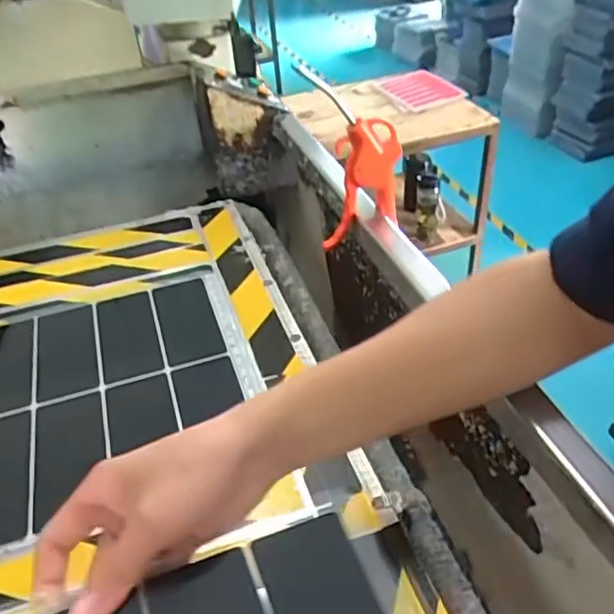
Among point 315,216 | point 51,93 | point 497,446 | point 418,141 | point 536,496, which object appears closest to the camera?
point 536,496

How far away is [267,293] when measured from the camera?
25.66 inches

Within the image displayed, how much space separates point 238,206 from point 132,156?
287mm

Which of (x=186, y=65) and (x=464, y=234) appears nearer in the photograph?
(x=186, y=65)

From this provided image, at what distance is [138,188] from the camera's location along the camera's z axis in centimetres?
106.4

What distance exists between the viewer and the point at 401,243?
650mm

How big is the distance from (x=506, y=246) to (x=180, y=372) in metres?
2.05

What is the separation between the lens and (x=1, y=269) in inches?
28.78

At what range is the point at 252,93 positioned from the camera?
89.8 centimetres

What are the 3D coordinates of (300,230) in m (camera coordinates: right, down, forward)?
(-0.011, -0.142, 1.123)

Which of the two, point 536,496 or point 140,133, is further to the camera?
point 140,133

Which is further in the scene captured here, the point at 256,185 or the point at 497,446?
the point at 256,185

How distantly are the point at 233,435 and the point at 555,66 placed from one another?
2574 millimetres

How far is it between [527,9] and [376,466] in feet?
7.92

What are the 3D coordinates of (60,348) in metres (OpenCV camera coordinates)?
(-0.267, 0.045, 0.654)

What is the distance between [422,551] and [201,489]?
0.617ft

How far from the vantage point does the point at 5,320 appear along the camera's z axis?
2.153ft

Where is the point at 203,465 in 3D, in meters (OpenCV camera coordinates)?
(-0.055, 0.085, 0.325)

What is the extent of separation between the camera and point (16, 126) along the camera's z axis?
95.0 centimetres

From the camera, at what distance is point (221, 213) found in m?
0.80

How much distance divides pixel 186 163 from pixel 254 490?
79.7 cm

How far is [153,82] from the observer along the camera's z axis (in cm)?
92.9

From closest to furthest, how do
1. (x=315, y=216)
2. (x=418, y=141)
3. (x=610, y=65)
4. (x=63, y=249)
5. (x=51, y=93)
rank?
(x=63, y=249) < (x=51, y=93) < (x=315, y=216) < (x=418, y=141) < (x=610, y=65)
